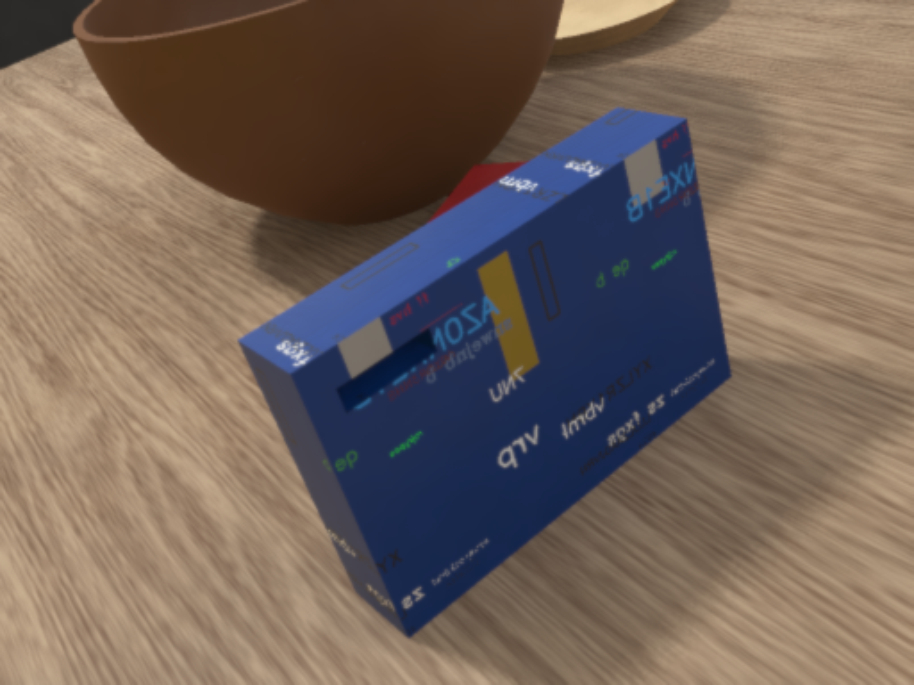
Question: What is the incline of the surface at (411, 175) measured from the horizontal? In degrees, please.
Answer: 47

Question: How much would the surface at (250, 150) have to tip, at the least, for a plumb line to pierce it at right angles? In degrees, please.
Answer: 69

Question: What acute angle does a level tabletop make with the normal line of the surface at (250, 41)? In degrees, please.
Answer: 2

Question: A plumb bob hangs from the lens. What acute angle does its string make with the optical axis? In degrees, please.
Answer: 59

